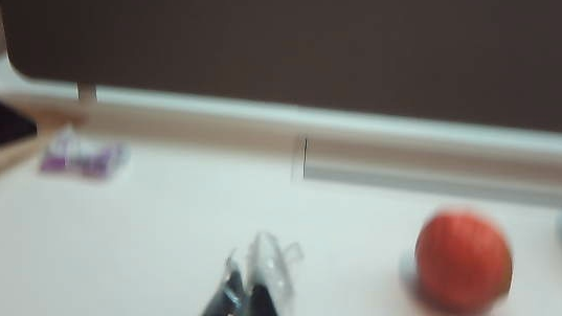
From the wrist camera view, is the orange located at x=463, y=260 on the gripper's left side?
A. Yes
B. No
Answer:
B. No
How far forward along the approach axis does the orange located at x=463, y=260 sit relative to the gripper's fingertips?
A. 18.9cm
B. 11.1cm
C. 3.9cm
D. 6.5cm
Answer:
A. 18.9cm
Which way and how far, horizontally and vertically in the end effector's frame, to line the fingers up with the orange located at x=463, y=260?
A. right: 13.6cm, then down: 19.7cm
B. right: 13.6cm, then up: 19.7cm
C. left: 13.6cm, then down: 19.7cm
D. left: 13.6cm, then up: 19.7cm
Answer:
A. right: 13.6cm, then down: 19.7cm
